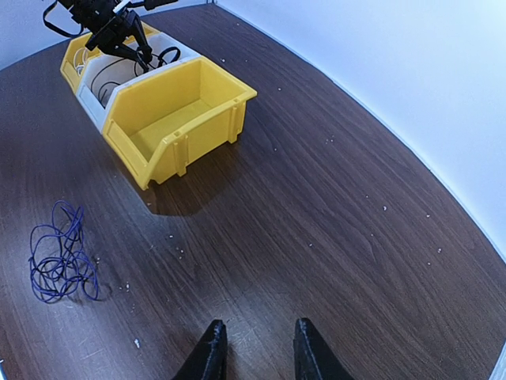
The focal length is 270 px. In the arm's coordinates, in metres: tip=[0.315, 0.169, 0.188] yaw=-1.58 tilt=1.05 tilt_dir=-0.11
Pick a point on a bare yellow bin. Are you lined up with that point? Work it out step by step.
Bare yellow bin: at (168, 119)
Going straight down, the gripper lands at: (230, 347)
Gap right in the picture ~ -0.112 m
Gap up in the picture ~ 0.303 m
Picture right, in the arm's axes = (cos(yaw), sin(yaw)) = (cos(-1.58), sin(-1.58)) = (-0.009, -1.000)
Picture up, in the arm's axes = (-sin(yaw), cos(yaw)) = (1.000, -0.009)
Move = gap right * picture right + gap up * picture up = -0.112 * (-0.009, -1.000) + 0.303 * (1.000, -0.009) = (0.304, 0.109) m
Target = tip + move = (0.315, 0.169) + (0.304, 0.109) = (0.619, 0.278) m
Distance to move = sqrt(0.304**2 + 0.109**2) = 0.323 m
Lined up (within 0.02 m)? 0.323 >= 0.02, so no
